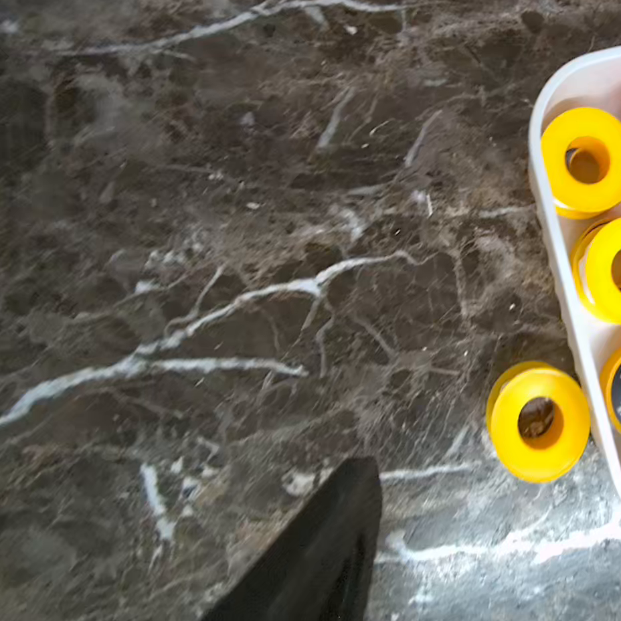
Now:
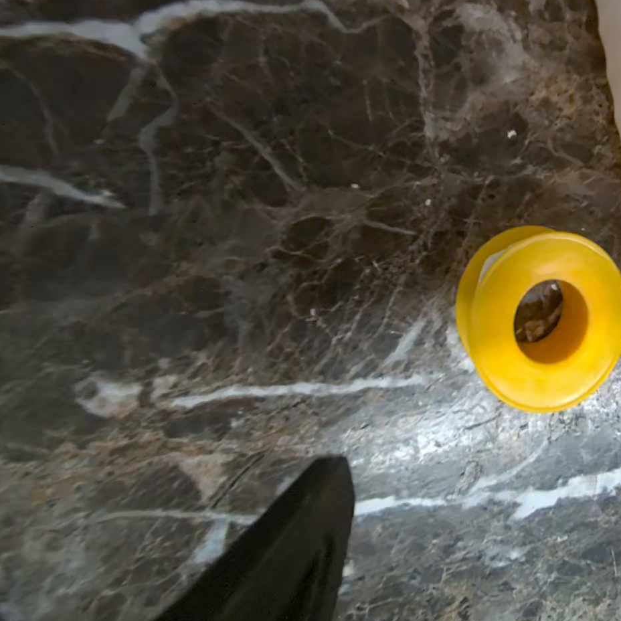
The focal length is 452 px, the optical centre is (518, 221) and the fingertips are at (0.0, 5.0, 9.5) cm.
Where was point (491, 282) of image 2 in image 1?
[503, 400]
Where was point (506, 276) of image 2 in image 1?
[512, 396]
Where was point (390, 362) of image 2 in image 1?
[448, 455]
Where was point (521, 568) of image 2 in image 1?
[542, 601]
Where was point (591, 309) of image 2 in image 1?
[564, 414]
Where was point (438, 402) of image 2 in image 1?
[479, 480]
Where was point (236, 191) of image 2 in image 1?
[362, 359]
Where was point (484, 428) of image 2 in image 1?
[509, 497]
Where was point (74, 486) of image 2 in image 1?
[280, 536]
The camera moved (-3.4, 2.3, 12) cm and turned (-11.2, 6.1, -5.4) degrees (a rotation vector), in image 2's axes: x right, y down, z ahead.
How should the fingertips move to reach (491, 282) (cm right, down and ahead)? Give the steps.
In image 1: (503, 400)
Lens distortion: small
Without the rotation = (503, 400) rotated by (11.2, -6.1, 5.4) degrees = (444, 301)
Shift in x = 444 − 491 = -47 px
Pixels from centre = 444 − 518 = -74 px
Depth = (focal length × move right − pixels from centre × move ahead) / shift = (452 × (-3.4) − (-74) × 12) / (-47) = (-1536.8 − (-888)) / (-47) = -648.8 / (-47) = 13.8 cm
Right of the camera ≈ -0.8 cm
Down from the camera ≈ 1.7 cm
From the fingertips = (right, down, depth) − fingertips = (-0.8, 1.7, 13.8) − (0.0, 5.0, 9.5) = (-0.8, -3.3, 4.3) cm
Between the fingers? no
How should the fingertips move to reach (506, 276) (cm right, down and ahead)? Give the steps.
In image 1: (512, 396)
Lens distortion: small
Without the rotation = (512, 396) rotated by (11.2, -6.1, 5.4) degrees = (453, 298)
Shift in x = 453 − 506 = -53 px
Pixels from centre = 453 − 518 = -65 px
Depth = (focal length × move right − pixels from centre × move ahead) / shift = (452 × (-3.4) − (-65) × 12) / (-53) = (-1536.8 − (-780)) / (-53) = -756.8 / (-53) = 14.3 cm
Right of the camera = (x − centre x) × depth / focal length = (506 − 518) × 14.3 / 452 = -0.4 cm
Down from the camera = (y − centre y) × depth / focal length = (276 − 221) × 14.3 / 452 = 1.7 cm
From the fingertips = (right, down, depth) − fingertips = (-0.4, 1.7, 14.3) − (0.0, 5.0, 9.5) = (-0.4, -3.3, 4.8) cm
Between the fingers? no
